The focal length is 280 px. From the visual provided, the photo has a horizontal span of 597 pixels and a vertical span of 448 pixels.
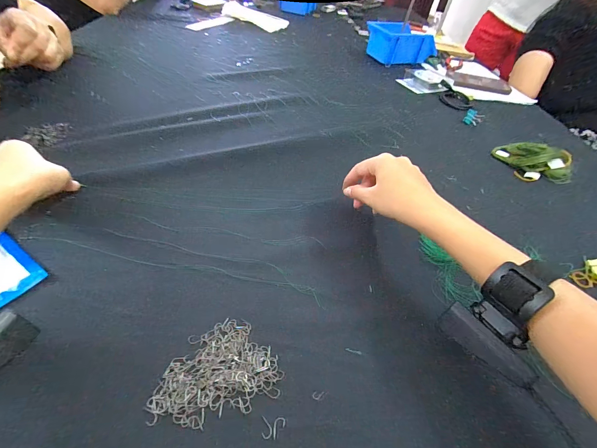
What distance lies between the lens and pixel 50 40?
1.320ft

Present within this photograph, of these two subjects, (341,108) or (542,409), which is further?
(341,108)

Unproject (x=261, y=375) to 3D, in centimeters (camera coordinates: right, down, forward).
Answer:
(-3.0, 12.2, 22.9)

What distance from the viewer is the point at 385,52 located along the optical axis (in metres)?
0.767

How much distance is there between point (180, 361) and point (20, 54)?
46.5cm

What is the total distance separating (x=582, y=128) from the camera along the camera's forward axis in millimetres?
654

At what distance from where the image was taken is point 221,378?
223 millimetres

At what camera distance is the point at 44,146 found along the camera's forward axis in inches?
15.37

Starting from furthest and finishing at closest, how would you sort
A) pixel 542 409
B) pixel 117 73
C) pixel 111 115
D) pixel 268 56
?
1. pixel 268 56
2. pixel 117 73
3. pixel 111 115
4. pixel 542 409

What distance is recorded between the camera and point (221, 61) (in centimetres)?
66.6

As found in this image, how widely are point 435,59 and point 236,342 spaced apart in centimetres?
92.7

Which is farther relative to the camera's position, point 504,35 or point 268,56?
point 504,35

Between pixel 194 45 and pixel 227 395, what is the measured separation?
806mm

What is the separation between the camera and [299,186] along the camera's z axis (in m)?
0.398

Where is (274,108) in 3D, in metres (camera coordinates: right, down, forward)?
(-0.045, -0.217, 0.533)

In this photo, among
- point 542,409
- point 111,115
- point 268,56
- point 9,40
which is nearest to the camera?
point 542,409

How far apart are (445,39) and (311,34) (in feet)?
1.631

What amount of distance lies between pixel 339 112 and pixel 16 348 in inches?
21.49

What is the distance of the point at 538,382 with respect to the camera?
205mm

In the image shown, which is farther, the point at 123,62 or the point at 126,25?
the point at 126,25

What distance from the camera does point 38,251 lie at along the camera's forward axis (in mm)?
274

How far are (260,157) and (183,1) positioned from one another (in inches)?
37.04

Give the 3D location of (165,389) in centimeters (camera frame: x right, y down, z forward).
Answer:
(-10.0, 12.5, 21.4)
